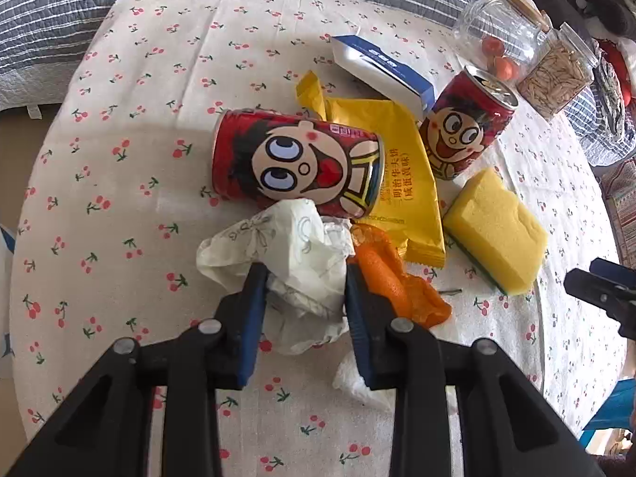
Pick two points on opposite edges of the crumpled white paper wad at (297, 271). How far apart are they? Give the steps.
Physical span: about 5.6 cm
Endpoints: (247, 219), (342, 317)
Span in pixels = sqrt((342 - 247)^2 + (317 - 219)^2) = 136 px
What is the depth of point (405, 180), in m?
0.188
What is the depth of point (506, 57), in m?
0.295
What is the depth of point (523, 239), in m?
0.170
